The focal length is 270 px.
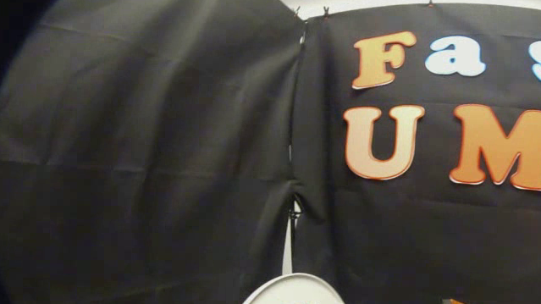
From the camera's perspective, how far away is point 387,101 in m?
1.08

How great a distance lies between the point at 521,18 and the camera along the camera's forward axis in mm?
674

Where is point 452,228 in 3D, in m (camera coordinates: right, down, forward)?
(0.644, 0.314, 0.786)

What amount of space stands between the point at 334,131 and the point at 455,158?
0.59 m

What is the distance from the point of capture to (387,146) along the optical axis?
1.05 meters

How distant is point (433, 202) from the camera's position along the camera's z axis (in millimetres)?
862

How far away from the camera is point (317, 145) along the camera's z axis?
4.358ft

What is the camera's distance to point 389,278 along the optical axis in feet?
3.11

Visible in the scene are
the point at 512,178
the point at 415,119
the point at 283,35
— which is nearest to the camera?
the point at 512,178

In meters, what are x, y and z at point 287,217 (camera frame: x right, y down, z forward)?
(0.080, 0.389, 1.409)

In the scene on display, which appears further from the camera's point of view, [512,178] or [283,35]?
[283,35]

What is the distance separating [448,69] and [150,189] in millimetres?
1224

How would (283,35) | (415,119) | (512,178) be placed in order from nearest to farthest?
(512,178) < (415,119) < (283,35)

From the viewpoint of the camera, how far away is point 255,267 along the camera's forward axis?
3.995 feet

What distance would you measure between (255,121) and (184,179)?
0.46 meters

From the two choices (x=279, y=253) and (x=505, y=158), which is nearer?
(x=505, y=158)

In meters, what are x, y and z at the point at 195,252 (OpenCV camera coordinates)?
(-0.324, 0.415, 0.977)

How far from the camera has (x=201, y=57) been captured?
0.99 meters

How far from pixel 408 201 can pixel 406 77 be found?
61.2 cm

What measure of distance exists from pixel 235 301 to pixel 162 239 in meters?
0.52

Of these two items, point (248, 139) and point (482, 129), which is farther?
point (248, 139)

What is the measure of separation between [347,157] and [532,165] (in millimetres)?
779

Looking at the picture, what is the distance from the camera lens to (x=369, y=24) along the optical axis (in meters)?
1.24
